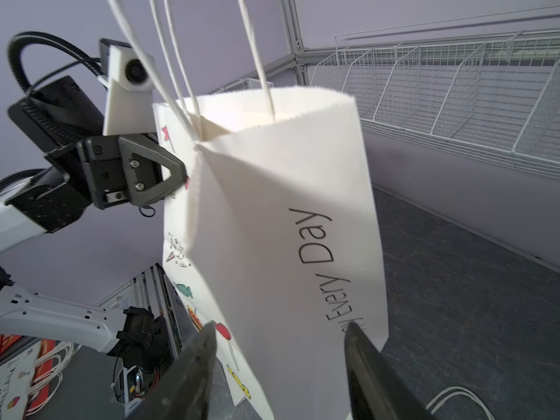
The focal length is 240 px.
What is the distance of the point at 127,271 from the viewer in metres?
0.769

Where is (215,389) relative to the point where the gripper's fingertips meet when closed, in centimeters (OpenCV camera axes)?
(-13.3, 29.6, 39.6)

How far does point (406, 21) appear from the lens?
465mm

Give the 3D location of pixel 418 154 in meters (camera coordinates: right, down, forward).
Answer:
(0.358, -0.134, 0.609)

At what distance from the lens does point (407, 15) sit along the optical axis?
0.458 meters

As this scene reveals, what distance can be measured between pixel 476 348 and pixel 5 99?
1024 mm

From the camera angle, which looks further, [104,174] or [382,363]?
[104,174]

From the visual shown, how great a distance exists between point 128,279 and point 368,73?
3.033ft

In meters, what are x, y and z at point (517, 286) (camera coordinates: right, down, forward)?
(0.474, 0.142, 0.478)

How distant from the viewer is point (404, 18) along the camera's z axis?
466mm

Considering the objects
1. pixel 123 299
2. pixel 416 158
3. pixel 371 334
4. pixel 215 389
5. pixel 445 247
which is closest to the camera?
pixel 371 334

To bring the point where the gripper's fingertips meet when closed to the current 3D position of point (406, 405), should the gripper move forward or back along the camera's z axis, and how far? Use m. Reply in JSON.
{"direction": "back", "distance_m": 0.036}

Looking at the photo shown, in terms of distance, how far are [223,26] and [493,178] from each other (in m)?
0.741

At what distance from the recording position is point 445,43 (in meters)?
0.427

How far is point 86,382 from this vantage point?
1.891 ft

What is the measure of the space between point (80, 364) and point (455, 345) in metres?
0.868

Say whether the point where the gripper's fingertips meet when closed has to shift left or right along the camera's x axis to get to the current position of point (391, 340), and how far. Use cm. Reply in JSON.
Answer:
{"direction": "right", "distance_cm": 22.0}

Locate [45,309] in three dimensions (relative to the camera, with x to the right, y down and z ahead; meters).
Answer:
(-0.406, 0.160, 0.406)

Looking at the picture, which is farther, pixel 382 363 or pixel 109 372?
pixel 109 372

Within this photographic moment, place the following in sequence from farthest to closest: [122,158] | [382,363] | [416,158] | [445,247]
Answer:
[416,158], [445,247], [122,158], [382,363]

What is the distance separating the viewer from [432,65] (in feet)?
1.522

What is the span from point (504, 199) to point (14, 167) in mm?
1073

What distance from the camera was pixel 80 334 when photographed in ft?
1.433

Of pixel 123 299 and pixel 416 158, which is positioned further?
pixel 123 299

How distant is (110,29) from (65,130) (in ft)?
1.476

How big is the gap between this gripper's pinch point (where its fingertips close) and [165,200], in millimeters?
184

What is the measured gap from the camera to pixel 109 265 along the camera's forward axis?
0.730 meters
